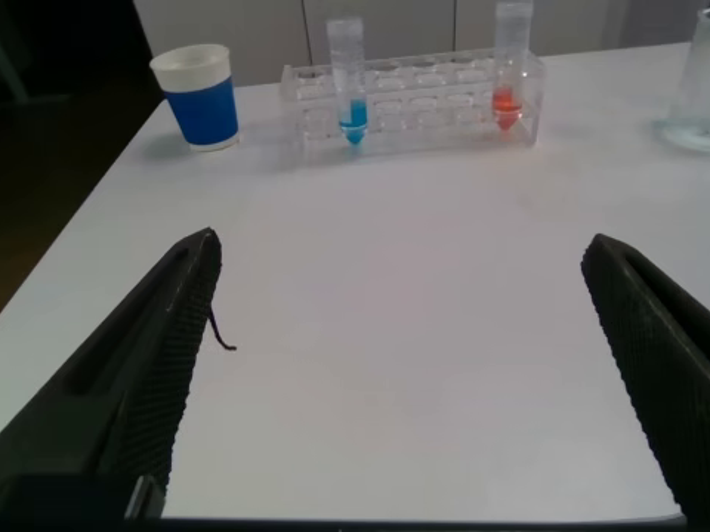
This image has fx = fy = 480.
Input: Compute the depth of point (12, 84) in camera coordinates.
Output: Somewhere near 297.8 centimeters.
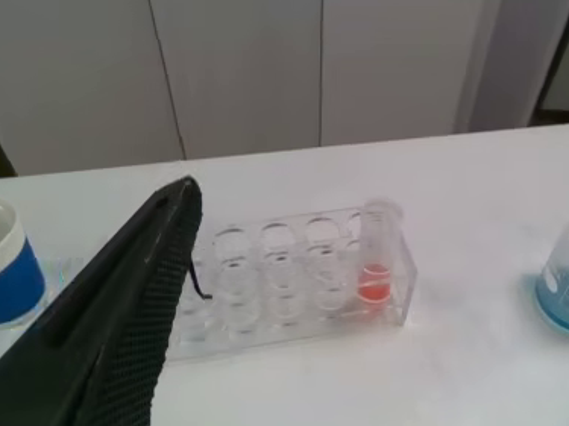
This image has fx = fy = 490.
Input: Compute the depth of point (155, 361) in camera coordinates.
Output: Somewhere near 9.5 centimeters.
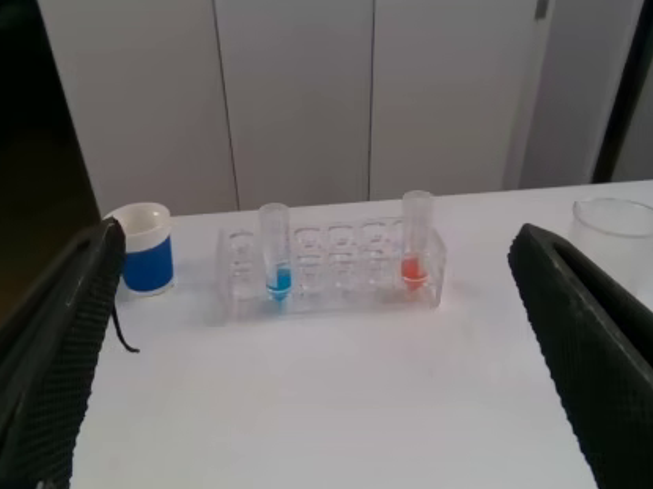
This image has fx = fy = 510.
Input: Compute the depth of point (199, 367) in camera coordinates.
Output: Somewhere near 48.9 centimeters.
